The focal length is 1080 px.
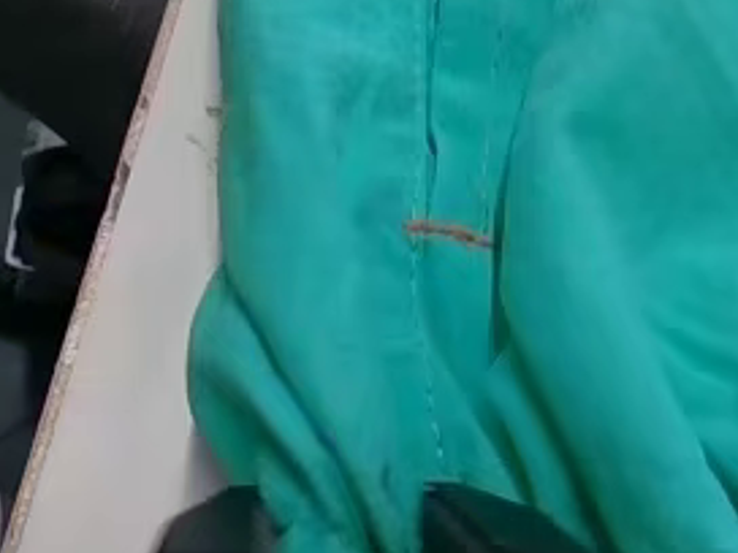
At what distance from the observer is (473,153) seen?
0.121 metres

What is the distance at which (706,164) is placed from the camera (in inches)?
4.87

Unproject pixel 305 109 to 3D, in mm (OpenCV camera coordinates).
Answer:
(-7, -17, 117)

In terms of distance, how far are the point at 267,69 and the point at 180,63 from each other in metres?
0.012

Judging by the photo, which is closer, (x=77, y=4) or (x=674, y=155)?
(x=674, y=155)

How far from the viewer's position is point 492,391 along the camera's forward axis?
108 mm

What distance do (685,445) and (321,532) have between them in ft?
0.114

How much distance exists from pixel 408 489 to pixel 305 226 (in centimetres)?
2.9

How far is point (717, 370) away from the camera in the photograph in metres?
0.109

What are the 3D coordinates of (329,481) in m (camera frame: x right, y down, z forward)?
(-0.004, 0.019, 0.097)

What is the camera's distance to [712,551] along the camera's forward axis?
0.098 metres

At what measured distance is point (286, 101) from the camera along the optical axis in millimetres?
117

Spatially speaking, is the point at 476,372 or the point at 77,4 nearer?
the point at 476,372

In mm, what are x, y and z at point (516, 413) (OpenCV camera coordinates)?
(14, 14, 107)

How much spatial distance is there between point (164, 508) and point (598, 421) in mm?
43

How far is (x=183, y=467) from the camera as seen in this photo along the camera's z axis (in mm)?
107

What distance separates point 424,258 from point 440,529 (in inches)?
1.28

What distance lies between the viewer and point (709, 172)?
123 mm

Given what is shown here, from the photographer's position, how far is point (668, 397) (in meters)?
0.106
